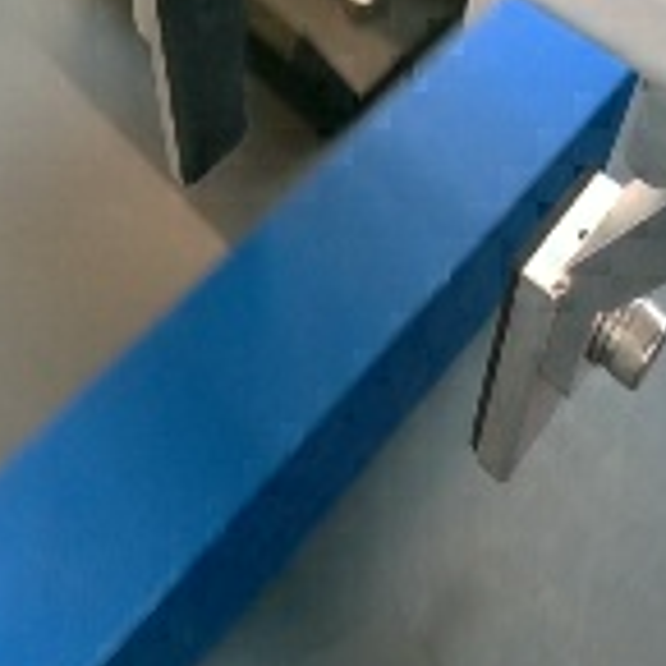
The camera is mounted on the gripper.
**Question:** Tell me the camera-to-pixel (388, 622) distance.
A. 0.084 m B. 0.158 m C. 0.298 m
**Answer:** B

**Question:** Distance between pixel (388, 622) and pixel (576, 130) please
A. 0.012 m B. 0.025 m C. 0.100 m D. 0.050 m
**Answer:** C

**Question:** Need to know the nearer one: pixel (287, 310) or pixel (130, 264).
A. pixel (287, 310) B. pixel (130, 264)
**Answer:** A

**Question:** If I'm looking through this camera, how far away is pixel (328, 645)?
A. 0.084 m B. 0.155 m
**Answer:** B

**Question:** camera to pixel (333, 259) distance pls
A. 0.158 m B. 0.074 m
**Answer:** A

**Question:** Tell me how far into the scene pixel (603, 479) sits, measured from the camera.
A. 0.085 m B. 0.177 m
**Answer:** B

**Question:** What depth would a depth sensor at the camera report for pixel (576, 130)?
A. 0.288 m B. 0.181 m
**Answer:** B

